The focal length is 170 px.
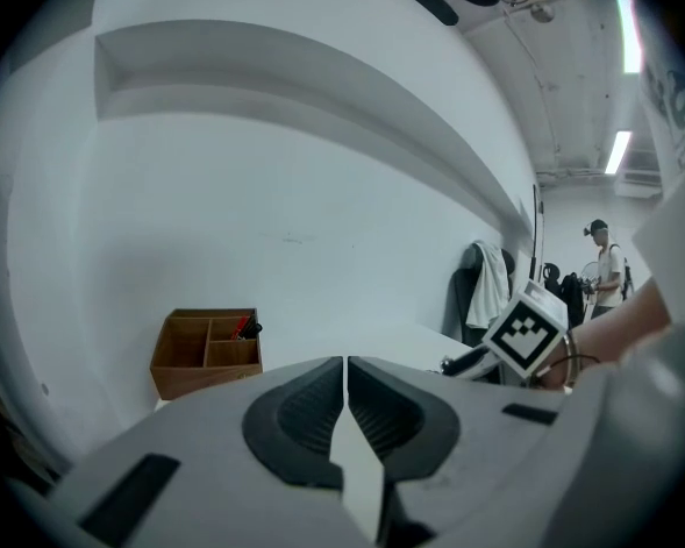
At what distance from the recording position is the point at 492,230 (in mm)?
1076

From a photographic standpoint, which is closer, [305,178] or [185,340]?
[185,340]

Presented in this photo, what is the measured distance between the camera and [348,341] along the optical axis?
0.53 metres

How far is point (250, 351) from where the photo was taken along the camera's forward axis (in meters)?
0.30

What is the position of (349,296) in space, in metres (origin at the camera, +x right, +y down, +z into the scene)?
(0.021, 0.067, 0.529)

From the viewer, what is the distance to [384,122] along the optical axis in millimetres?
487

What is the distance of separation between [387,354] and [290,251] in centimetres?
39.8

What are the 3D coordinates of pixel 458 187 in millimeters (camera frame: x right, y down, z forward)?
(609, -446, 759)

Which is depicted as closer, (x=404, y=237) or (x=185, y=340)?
(x=185, y=340)

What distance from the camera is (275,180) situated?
37.6 cm

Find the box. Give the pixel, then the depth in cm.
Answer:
(208,350), 25.7 cm

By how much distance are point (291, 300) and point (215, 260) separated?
0.681 feet

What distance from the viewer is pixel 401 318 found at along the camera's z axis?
669mm

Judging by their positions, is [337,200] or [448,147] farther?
[448,147]

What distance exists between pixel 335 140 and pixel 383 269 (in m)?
0.43

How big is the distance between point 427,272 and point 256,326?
664 millimetres

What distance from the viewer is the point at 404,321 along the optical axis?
680 millimetres

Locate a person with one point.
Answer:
[604,261]

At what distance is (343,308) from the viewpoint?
52.7 cm
